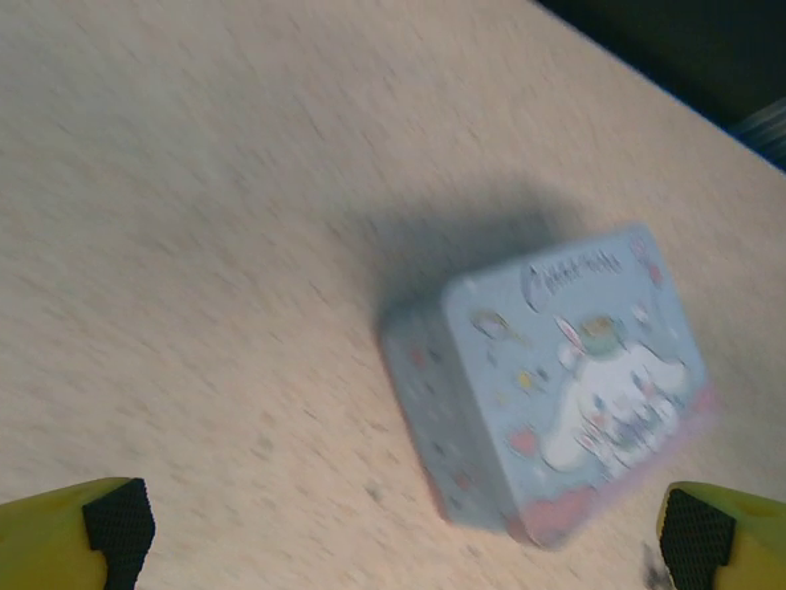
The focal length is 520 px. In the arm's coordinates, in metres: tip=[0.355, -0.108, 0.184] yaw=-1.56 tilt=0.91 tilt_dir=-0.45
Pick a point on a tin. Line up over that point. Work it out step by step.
Tin: pixel (565, 383)
Spot straight below the gripper: (214, 490)
Error right in the image ≈ 0.148 m
Error up in the image ≈ 0.052 m
Image right, in the arm's axes = (cos(yaw), sin(yaw)) = (cos(-1.56), sin(-1.56)) = (0.011, -1.000)
Image up, in the arm's axes = (-sin(yaw), cos(yaw)) = (1.000, 0.011)
Move = error right × image right + error up × image up = 0.148 × (0.011, -1.000) + 0.052 × (1.000, 0.011) = (0.054, -0.147) m
New position = tip + move = (0.355, -0.108) + (0.054, -0.147) = (0.409, -0.255) m
Length of the move = √(0.054² + (-0.147)²) = 0.157 m
Lined up before the move (within 0.02 m)? 0.157 ≥ 0.02, so no
